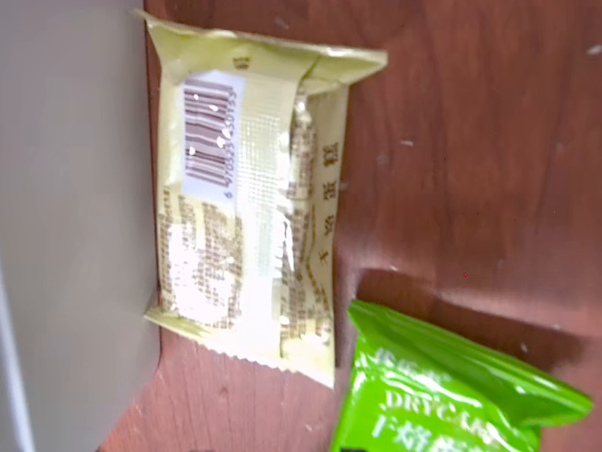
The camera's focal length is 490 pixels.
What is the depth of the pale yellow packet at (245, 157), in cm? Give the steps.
True size ~ 7.4 cm
Edges: (214, 349), (265, 37)
Apparent size = sqrt((265 - 214)**2 + (349 - 37)**2) = 316 px
Distance = focal length * true size / apparent size = 490 * 7.4 / 316 = 11.5 cm
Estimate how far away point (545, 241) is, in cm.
10.6
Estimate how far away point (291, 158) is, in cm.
9.9
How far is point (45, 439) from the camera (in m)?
0.104
